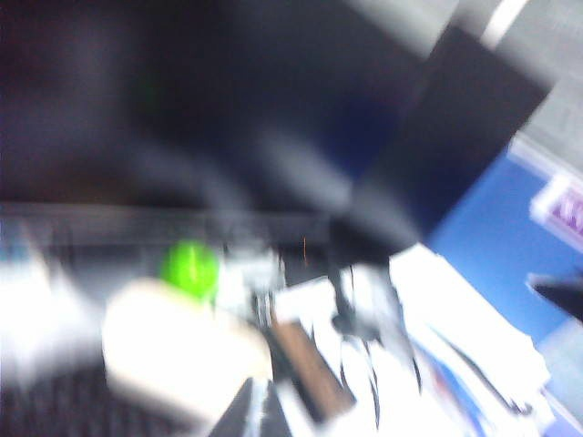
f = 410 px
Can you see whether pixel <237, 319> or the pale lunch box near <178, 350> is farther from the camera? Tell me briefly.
That's pixel <237, 319>.
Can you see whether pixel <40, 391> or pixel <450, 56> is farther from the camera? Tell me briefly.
That's pixel <450, 56>.
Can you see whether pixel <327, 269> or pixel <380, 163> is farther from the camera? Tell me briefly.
That's pixel <327, 269>.
